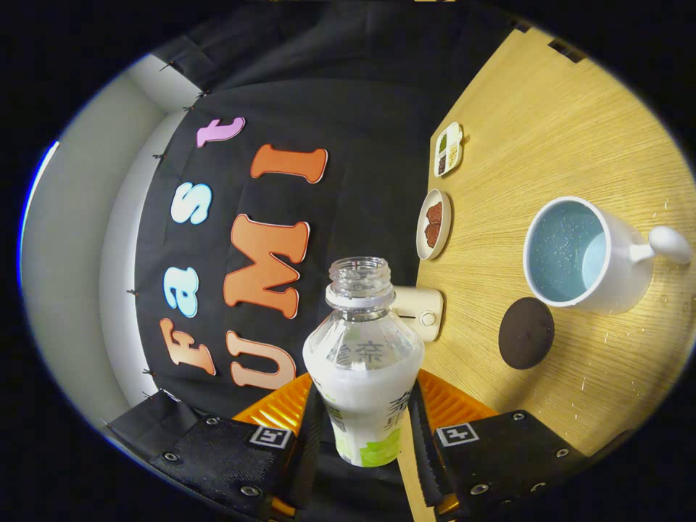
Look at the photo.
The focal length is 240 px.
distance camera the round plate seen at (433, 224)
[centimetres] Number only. 58.6
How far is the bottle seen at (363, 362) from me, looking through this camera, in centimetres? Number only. 9.2
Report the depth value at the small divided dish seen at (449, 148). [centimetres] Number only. 52.2
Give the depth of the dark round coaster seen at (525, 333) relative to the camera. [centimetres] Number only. 20.6
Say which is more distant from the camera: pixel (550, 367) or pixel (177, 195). pixel (177, 195)
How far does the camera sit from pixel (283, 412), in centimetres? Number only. 8.8
